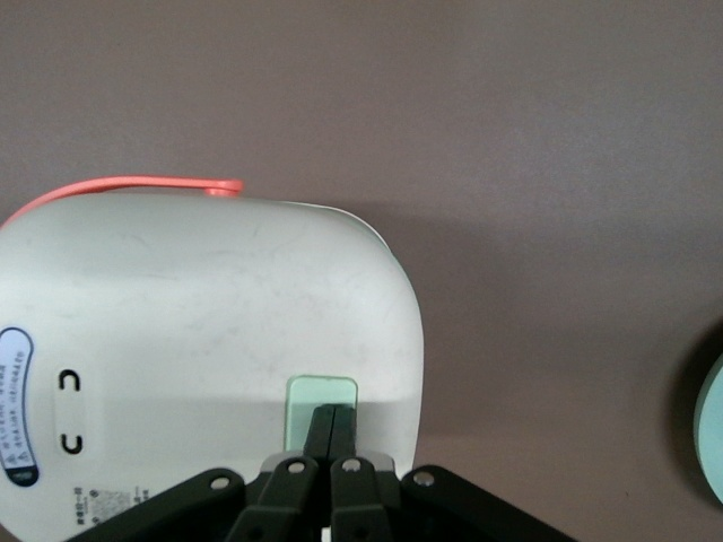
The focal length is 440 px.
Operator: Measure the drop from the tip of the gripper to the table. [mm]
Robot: 189
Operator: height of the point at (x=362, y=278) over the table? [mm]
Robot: 178
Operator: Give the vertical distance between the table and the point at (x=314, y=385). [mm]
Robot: 185
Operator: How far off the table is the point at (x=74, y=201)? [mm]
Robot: 172
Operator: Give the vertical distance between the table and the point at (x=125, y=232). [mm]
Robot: 181
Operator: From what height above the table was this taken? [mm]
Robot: 333
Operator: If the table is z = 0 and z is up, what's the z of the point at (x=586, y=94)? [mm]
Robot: 0
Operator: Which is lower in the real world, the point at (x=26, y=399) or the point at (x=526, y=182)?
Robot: point at (x=526, y=182)
